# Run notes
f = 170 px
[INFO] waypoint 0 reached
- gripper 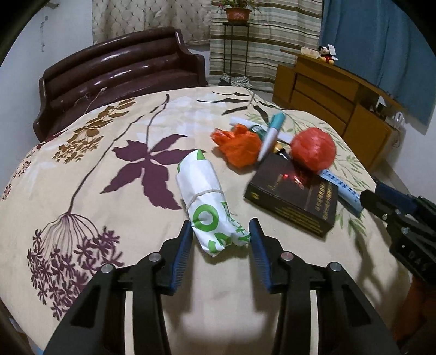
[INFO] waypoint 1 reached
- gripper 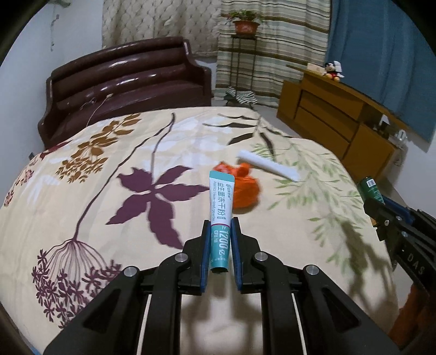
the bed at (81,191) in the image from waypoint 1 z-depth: 18.6 centimetres
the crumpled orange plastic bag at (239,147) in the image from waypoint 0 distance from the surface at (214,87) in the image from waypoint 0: 35.3 centimetres
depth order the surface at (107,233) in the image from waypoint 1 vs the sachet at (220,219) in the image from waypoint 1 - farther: The surface at (107,233) in the image from waypoint 1
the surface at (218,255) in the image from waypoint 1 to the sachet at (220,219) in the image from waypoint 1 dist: 2.7 centimetres
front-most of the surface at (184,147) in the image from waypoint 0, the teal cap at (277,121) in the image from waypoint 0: The teal cap at (277,121) in the image from waypoint 0
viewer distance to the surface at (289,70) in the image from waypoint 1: 159.9 centimetres
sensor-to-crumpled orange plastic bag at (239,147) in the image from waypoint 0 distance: 16.7 centimetres
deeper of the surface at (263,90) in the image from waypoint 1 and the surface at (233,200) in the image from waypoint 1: The surface at (263,90) in the image from waypoint 1
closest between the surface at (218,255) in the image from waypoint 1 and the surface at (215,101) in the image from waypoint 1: The surface at (218,255) in the image from waypoint 1
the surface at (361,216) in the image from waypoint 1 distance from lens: 17.7 centimetres
